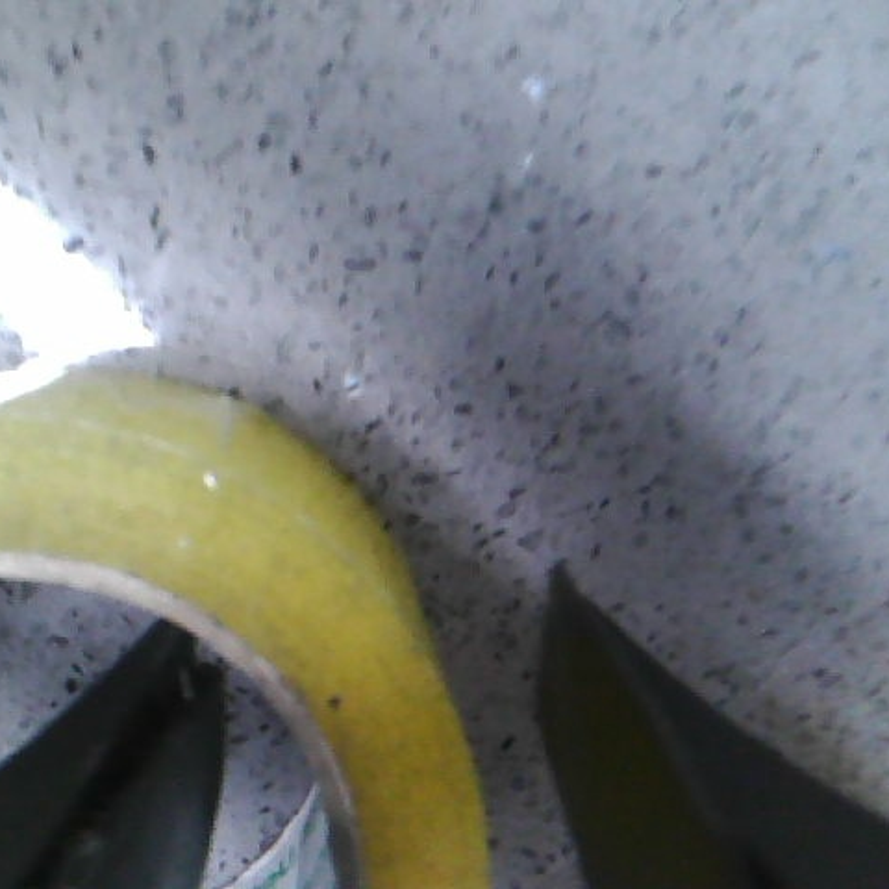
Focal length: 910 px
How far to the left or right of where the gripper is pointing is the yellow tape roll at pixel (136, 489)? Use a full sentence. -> The lateral offset of the yellow tape roll at pixel (136, 489) from the gripper fingertips is 2.6 centimetres left.
